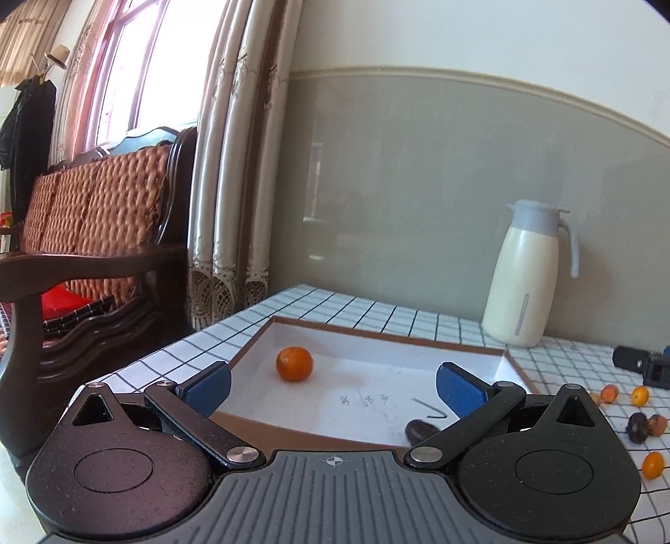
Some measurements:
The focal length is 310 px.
direct distance the dark fruit located at (417, 431)–the cream thermos jug located at (526, 267): 39 centimeters.
more remote of the dark fruit located at (417, 431) and the orange located at (294, 361): The orange.
the orange located at (294, 361) breadth: 4 centimeters.
